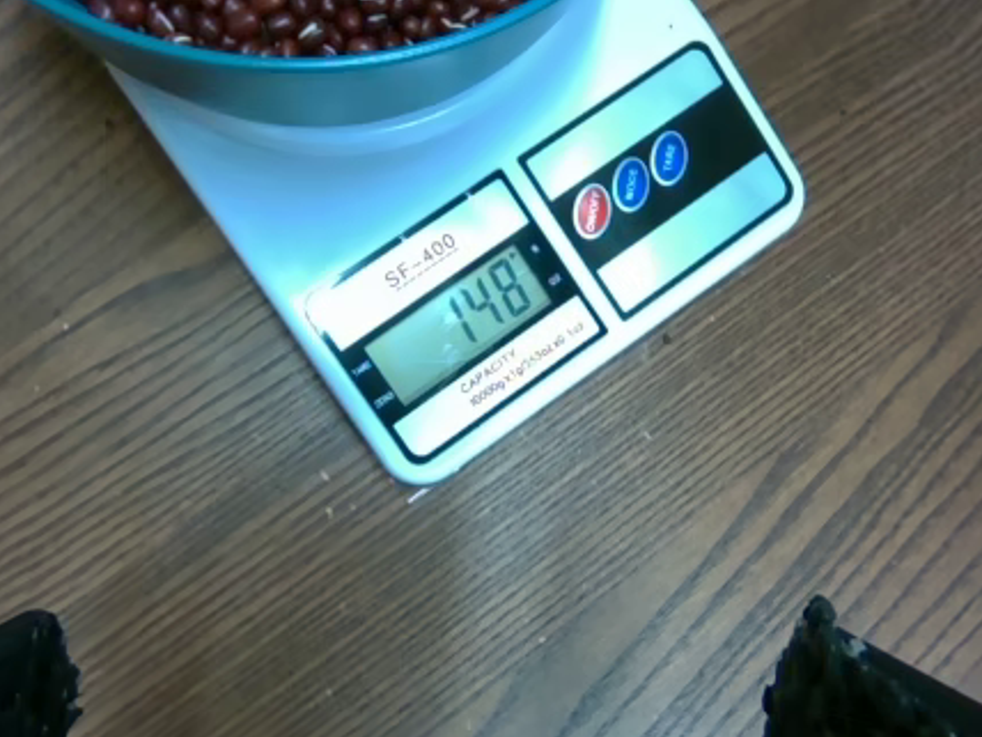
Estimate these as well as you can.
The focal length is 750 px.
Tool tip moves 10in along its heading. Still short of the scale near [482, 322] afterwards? no
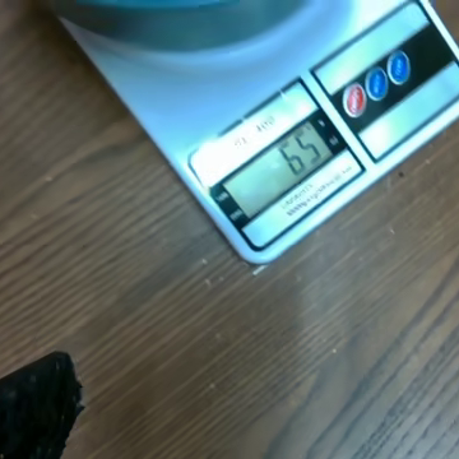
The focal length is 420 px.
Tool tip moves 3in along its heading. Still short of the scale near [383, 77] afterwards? yes
